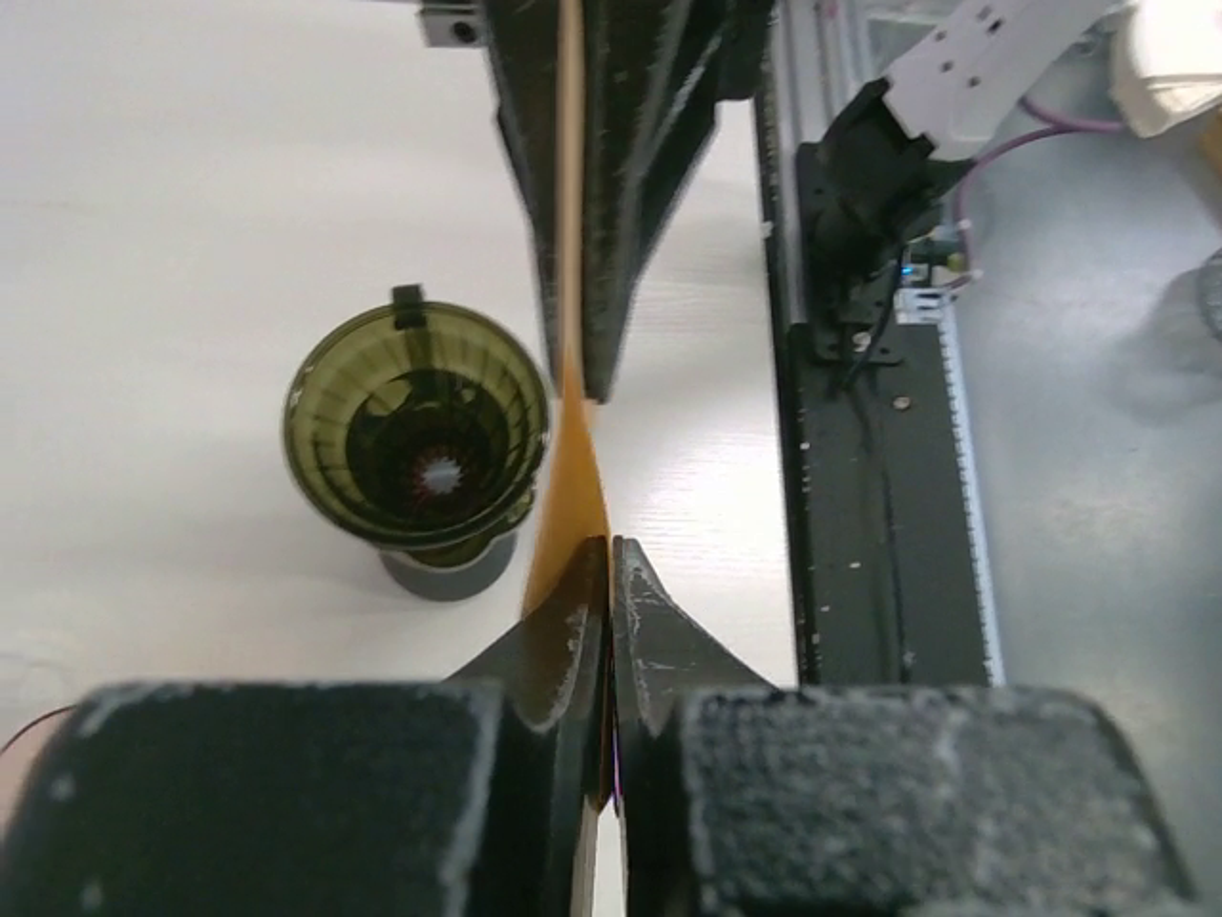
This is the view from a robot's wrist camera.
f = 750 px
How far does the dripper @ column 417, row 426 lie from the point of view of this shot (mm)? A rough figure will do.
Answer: 366 mm
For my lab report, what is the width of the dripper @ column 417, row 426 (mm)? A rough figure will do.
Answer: 107 mm
